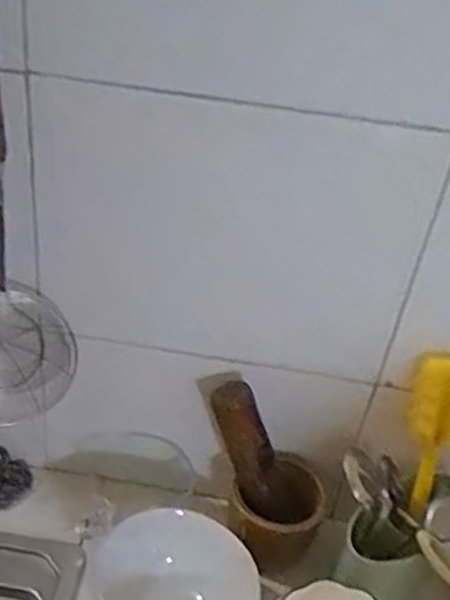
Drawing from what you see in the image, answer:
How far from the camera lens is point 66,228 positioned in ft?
2.215

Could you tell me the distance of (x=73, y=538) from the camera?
778 mm

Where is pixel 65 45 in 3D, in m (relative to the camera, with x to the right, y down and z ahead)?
(-0.120, -0.188, 0.581)

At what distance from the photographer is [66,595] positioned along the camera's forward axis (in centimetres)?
69.8

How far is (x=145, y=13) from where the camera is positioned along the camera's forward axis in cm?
62.3

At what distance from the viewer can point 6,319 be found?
2.298ft

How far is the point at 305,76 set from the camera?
821mm

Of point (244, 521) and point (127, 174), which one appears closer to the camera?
point (127, 174)

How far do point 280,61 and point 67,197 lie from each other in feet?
0.910

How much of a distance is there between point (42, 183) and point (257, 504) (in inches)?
14.28

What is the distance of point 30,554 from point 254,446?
0.257 meters

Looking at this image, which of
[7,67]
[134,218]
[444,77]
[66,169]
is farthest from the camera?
[444,77]

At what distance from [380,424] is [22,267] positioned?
373mm

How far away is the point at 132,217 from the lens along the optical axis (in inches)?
27.45

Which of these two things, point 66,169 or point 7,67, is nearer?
point 7,67

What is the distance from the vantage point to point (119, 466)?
0.838m

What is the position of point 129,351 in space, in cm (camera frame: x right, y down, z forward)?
(-9.5, 5.2, 75.5)

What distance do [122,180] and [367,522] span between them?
0.395 m

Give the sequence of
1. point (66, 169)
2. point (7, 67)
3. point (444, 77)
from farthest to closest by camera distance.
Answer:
1. point (444, 77)
2. point (66, 169)
3. point (7, 67)

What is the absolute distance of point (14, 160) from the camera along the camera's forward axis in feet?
1.928

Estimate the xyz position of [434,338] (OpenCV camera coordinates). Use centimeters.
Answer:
(18.8, 3.5, 70.2)

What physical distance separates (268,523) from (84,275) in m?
0.299

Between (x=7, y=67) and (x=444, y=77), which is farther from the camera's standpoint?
(x=444, y=77)
